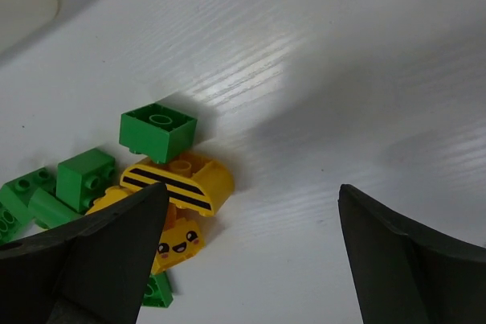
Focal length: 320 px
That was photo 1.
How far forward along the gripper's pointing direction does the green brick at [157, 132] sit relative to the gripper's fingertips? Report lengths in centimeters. 3.5 cm
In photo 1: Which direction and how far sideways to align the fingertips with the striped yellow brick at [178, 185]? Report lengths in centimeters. left: 4.3 cm
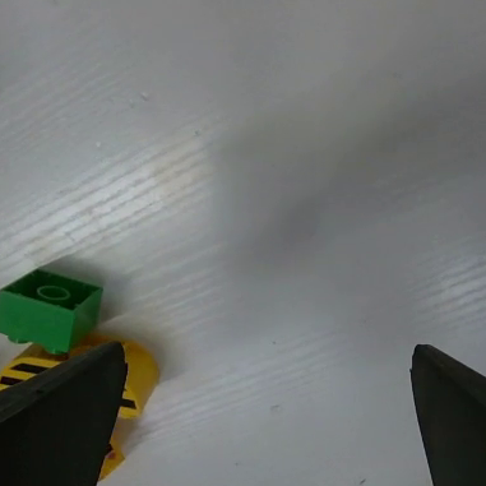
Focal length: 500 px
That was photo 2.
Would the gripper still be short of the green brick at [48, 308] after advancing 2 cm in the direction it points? yes
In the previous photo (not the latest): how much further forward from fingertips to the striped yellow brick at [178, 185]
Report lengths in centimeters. 1.8 cm
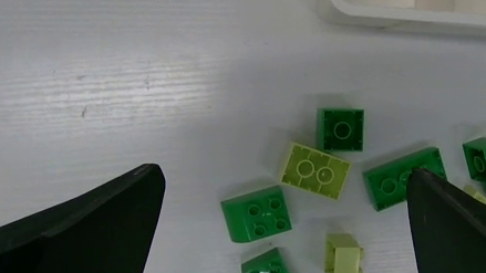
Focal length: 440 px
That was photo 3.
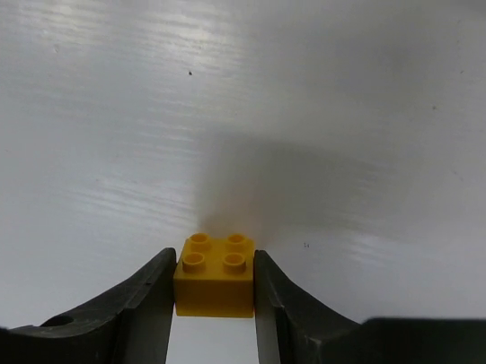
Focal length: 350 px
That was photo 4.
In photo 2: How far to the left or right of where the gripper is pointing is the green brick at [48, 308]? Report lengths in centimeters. left: 8.9 cm
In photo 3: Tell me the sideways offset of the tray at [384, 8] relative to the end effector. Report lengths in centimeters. right: 5.5 cm
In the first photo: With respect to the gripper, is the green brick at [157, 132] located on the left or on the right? left
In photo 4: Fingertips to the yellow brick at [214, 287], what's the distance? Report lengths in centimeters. 1.9 cm
